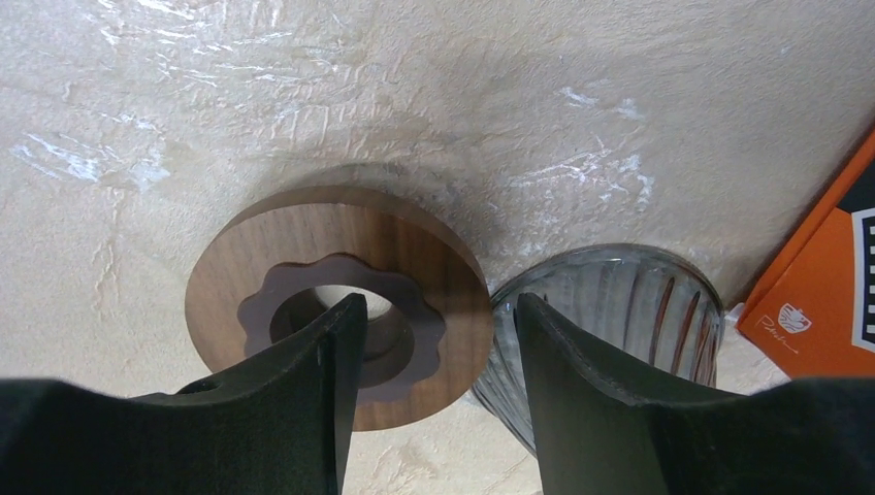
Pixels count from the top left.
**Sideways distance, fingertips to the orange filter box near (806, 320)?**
right by 12.3 cm

